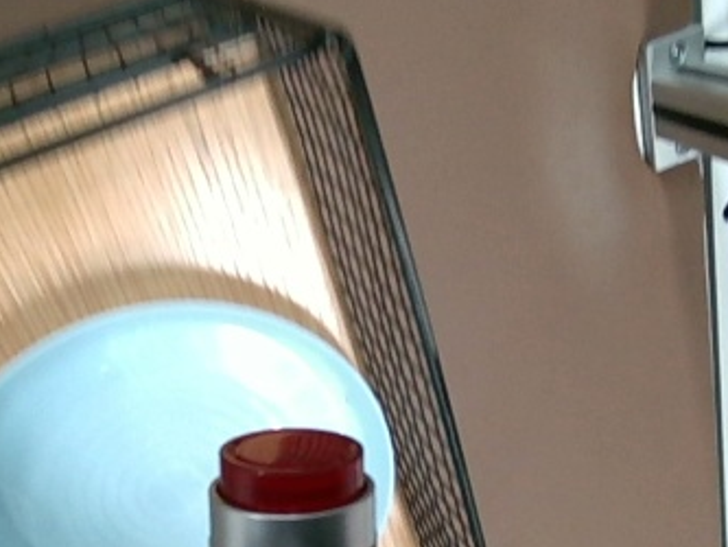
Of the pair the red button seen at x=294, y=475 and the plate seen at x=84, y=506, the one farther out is the plate.
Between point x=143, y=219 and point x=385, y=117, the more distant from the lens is point x=385, y=117.
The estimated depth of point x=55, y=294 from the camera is 0.310 m.
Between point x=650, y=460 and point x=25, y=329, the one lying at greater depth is point x=650, y=460.
